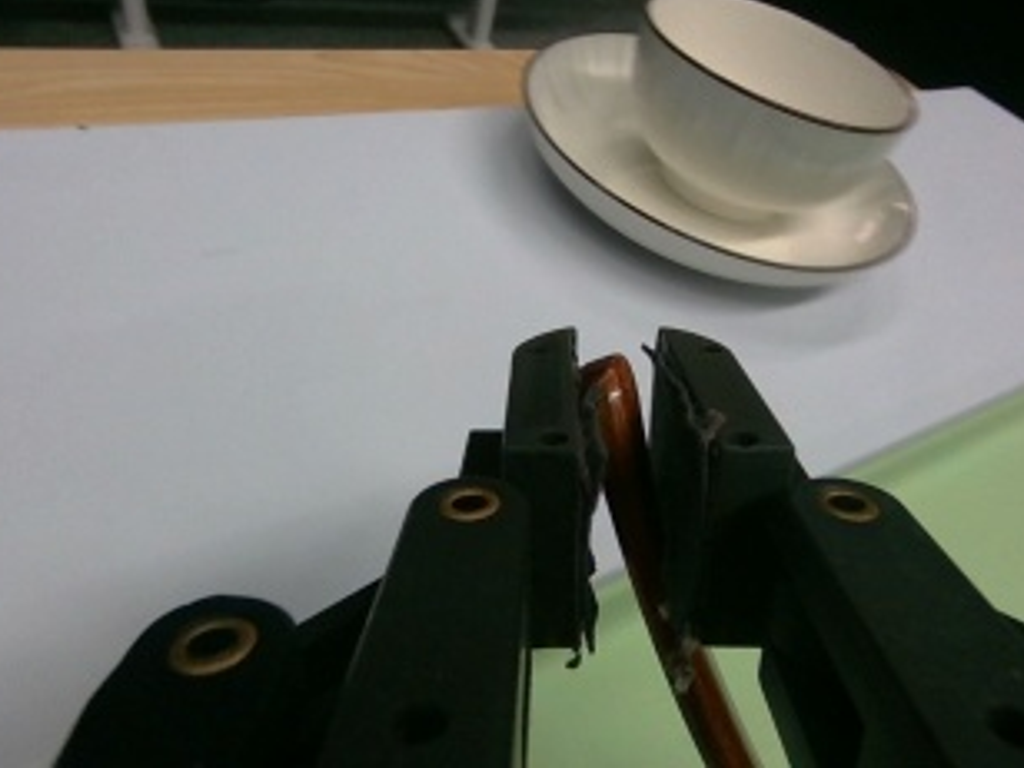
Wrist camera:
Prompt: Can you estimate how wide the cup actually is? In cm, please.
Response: 9.9 centimeters

